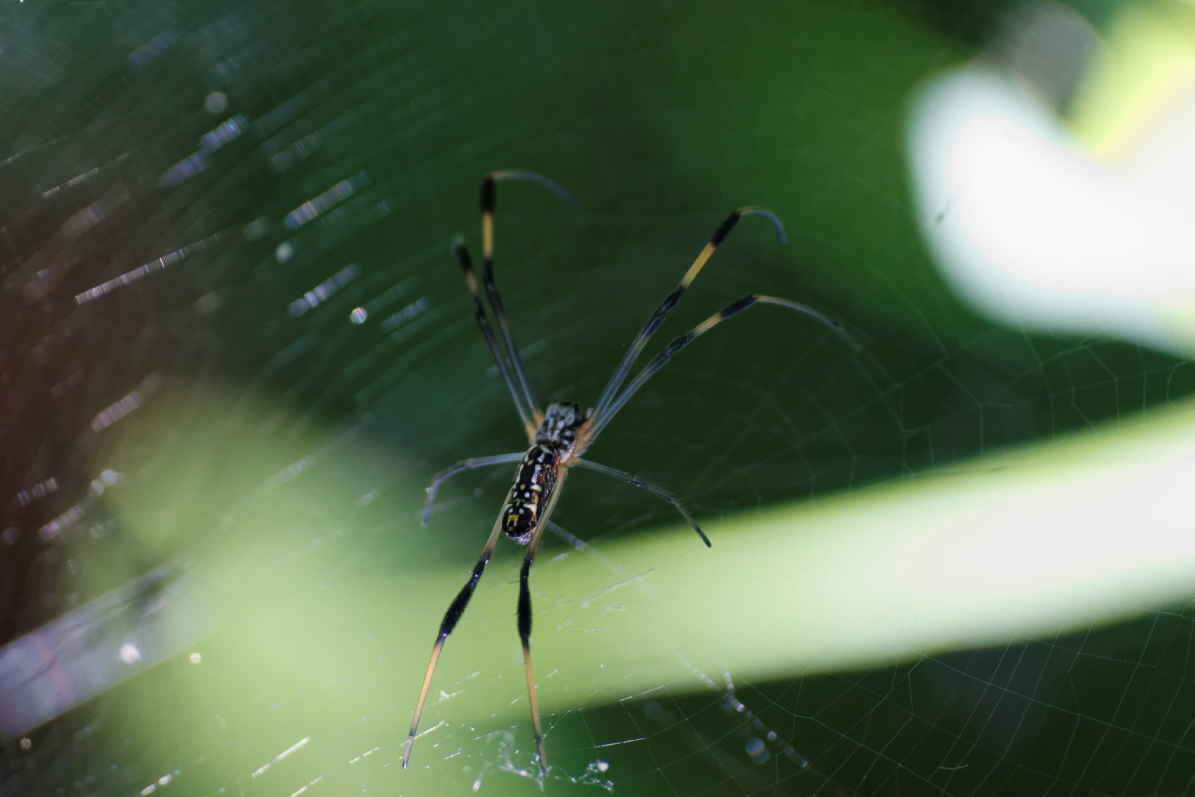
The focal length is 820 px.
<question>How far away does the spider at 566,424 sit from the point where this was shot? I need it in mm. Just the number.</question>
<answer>118</answer>
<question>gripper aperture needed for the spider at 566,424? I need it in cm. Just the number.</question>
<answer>4.7</answer>
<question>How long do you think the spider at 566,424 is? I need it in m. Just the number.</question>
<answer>0.092</answer>
